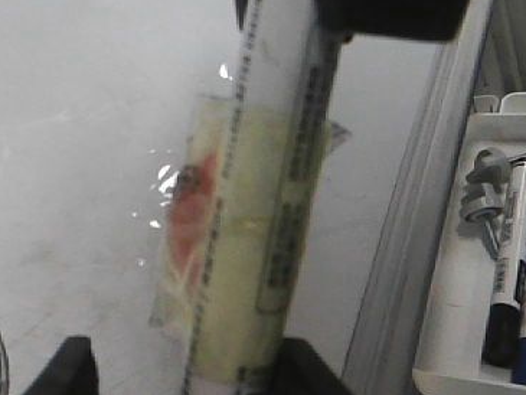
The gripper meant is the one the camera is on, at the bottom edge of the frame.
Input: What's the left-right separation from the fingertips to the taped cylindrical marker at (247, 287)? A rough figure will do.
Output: Right: 1 centimetre.
